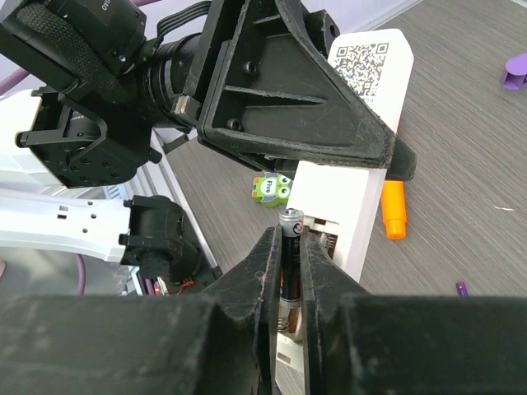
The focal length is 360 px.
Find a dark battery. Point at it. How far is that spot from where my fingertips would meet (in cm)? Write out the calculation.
Where the fingertips would meet: pixel (290, 239), depth: about 14.9 cm
Dark battery: pixel (291, 216), depth: about 14.1 cm
Ahead = object depth - fingertip depth = 14.1 - 14.9 = -0.8 cm
Right of the fingertips: about 0.1 cm
Down from the fingertips: about -1.0 cm
Total distance = sqrt(ahead^2 + right^2 + down^2) = sqrt((-0.8)^2 + 0.1^2 + (-1.0)^2) = 1.3 cm
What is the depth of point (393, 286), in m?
0.459
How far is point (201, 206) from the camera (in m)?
0.590
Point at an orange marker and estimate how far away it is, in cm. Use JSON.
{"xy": [394, 209], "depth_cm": 47.8}
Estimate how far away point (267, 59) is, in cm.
17.3
